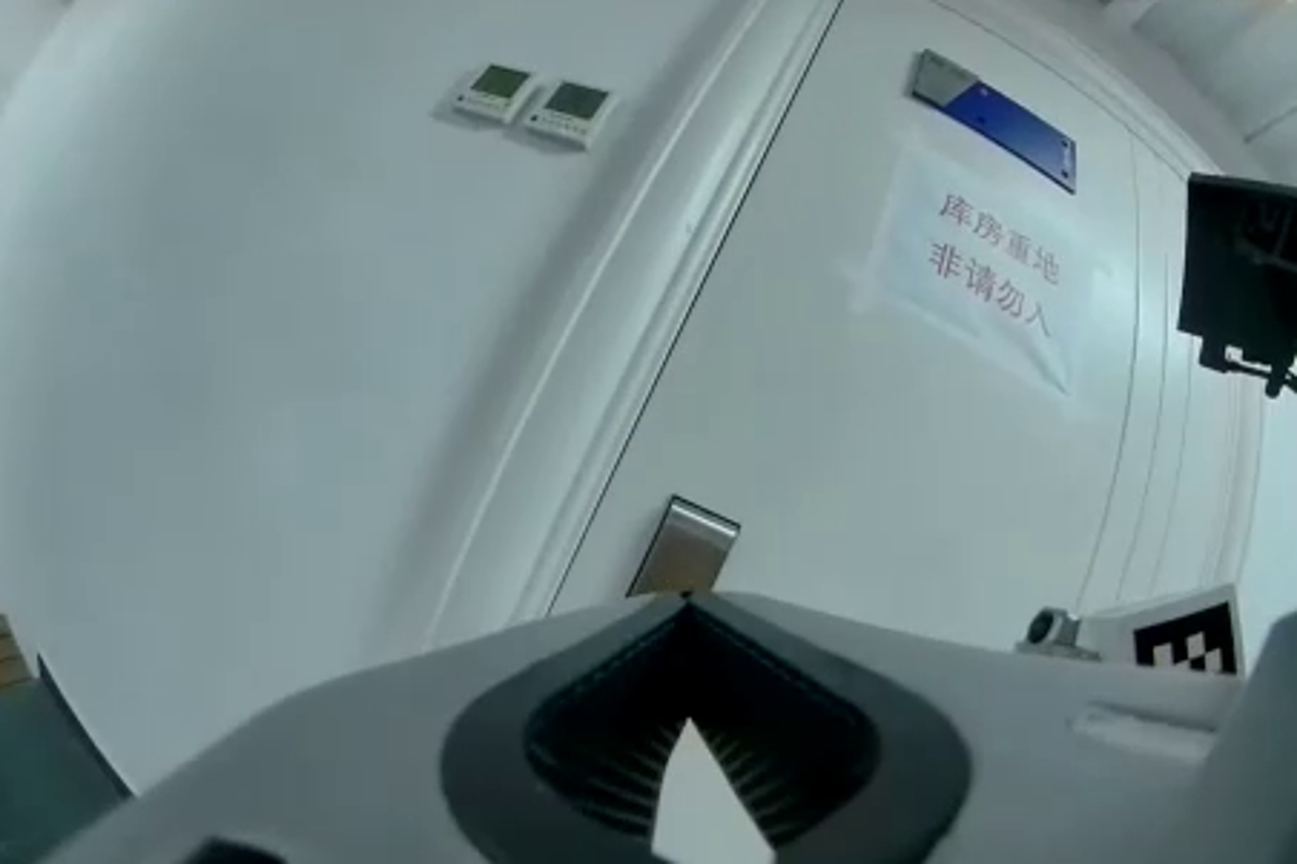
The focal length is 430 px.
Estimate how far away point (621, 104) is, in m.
0.465
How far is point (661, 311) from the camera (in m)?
0.425
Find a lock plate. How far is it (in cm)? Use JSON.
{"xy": [681, 543], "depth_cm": 39.4}
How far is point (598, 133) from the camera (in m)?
0.458
